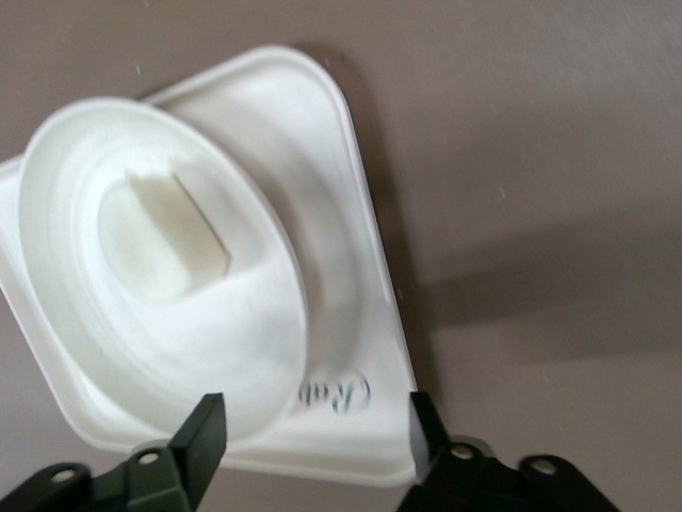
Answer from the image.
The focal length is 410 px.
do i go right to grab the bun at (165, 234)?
Nope.
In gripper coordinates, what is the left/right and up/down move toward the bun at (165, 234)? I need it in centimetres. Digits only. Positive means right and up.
[-7.3, 6.7]
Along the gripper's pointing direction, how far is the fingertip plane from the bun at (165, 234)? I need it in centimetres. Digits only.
4.0
